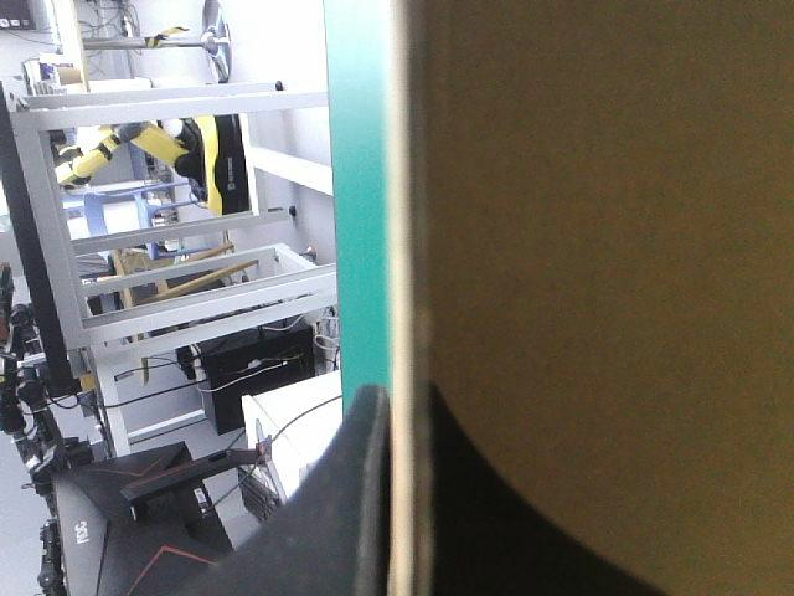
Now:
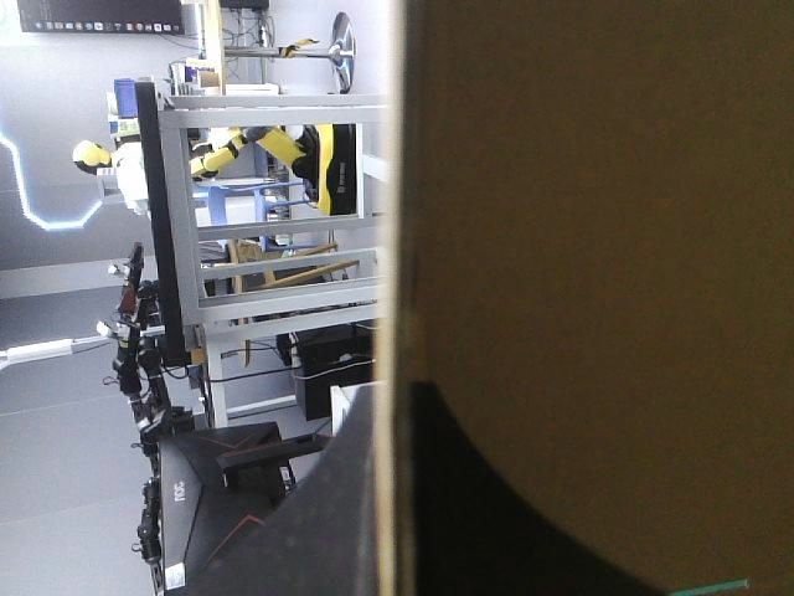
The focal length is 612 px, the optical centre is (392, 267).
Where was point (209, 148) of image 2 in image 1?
[77, 152]
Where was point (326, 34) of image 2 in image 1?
[196, 21]
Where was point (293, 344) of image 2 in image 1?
[195, 356]
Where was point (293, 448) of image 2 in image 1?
[206, 468]
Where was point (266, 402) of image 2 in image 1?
[170, 421]
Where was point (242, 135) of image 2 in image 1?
[114, 136]
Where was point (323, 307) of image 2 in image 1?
[225, 313]
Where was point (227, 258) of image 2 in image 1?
[112, 271]
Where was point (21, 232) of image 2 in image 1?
out of view
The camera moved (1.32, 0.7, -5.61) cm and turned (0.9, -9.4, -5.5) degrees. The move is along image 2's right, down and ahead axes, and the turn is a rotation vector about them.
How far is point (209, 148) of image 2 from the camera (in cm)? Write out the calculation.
Same point in image 1: (77, 152)
Lens distortion: small
Without the rotation = (77, 152) rotated by (-0.9, 9.4, 5.5) degrees = (207, 146)
Disparity in x = 207 - 209 = -2 px, too small to triangulate
Estimated depth ≈ 273.6 cm
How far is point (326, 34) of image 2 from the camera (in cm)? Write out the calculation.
Same point in image 1: (196, 21)
Lens distortion: small
Without the rotation = (196, 21) rotated by (-0.9, 9.4, 5.5) degrees = (325, 28)
Disparity in y = 28 - 34 = -6 px, too small to triangulate
Estimated depth ≈ 316.0 cm
